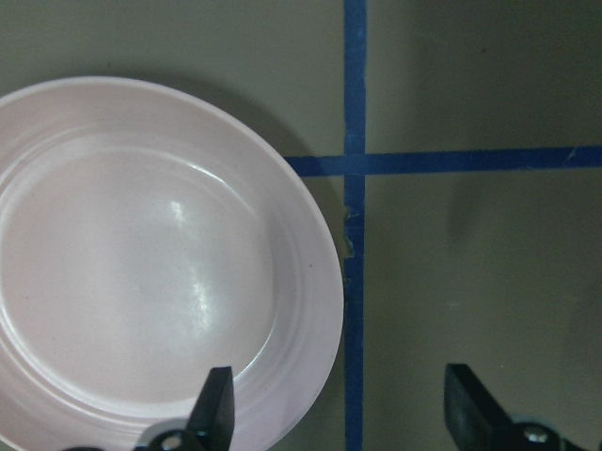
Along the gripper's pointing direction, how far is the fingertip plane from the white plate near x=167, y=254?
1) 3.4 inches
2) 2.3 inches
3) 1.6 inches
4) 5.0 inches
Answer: 2
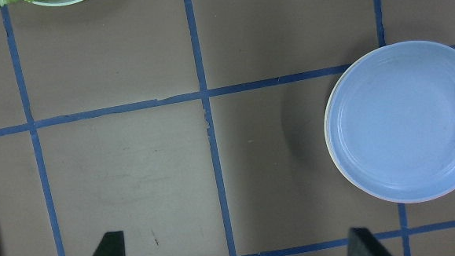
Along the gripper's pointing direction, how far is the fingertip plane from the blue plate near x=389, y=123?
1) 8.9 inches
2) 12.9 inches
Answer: 2
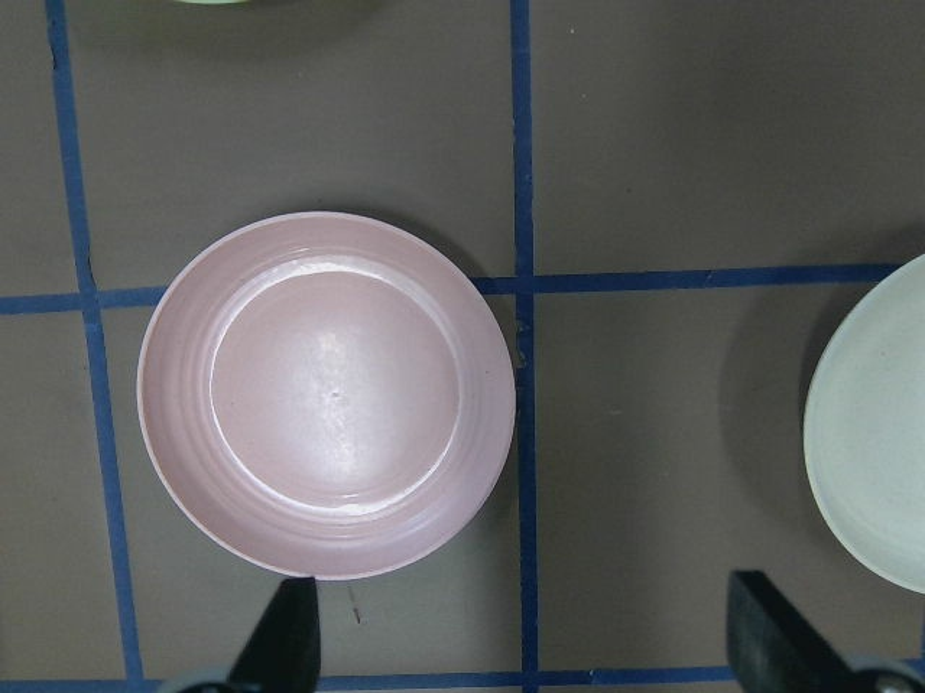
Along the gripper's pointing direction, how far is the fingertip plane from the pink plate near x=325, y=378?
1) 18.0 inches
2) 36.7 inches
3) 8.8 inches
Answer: 3
